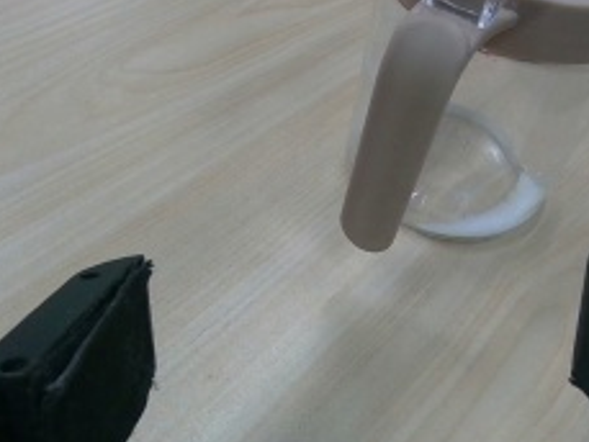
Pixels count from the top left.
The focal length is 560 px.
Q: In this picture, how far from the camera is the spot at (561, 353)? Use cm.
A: 17.2 cm.
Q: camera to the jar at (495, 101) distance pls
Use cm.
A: 15.6 cm.
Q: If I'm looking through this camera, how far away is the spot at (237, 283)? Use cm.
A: 18.0 cm.
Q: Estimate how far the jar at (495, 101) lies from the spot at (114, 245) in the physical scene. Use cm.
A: 12.6 cm.
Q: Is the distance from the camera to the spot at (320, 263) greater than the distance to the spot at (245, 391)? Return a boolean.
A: True
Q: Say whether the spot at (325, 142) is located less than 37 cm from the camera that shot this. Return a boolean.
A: True
